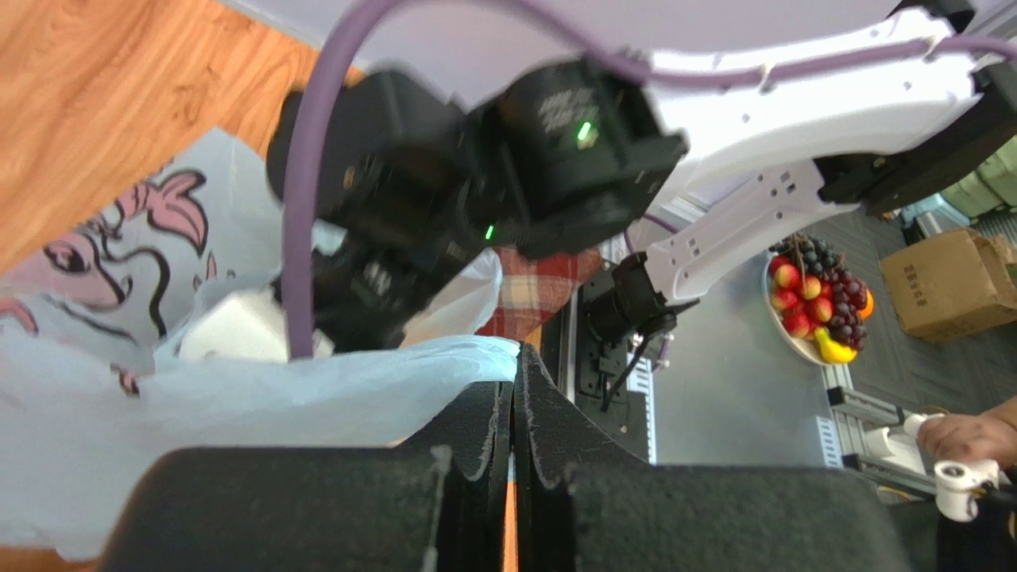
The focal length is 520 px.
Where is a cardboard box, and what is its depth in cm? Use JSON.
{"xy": [951, 287], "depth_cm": 264.3}
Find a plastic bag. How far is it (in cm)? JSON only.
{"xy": [107, 292], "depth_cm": 39.1}
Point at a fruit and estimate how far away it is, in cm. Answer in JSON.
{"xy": [785, 275], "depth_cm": 82.4}
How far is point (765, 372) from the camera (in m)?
0.786
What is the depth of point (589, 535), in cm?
3.1
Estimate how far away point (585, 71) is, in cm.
23.5
